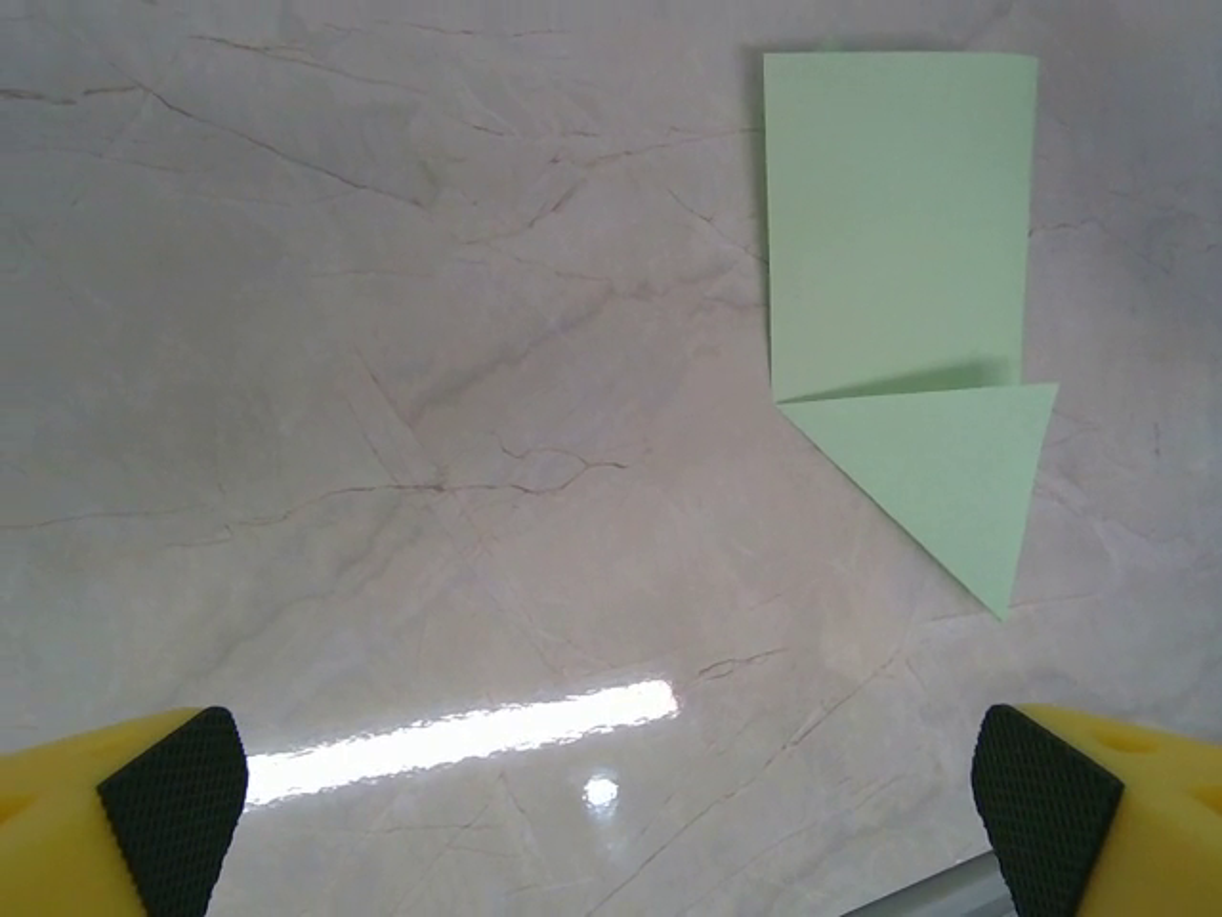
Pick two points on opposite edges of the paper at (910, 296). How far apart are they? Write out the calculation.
Real span ≈ 16.5 cm
Endpoints: (905, 55), (916, 540)
Span in the image = √((916 − 905)² + (540 − 55)²) = 485 px
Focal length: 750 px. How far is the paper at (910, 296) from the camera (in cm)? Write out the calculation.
Distance from the camera = focal length × real span ÷ span in the image = 750 × 16.5 ÷ 485 = 25.5 cm
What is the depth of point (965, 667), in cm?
27.5
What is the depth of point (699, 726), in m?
0.220
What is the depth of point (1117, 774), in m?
0.070
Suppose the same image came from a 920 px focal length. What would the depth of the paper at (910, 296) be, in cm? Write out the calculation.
Distance from the camera = focal length × real span ÷ span in the image = 920 × 16.5 ÷ 485 = 31.3 cm
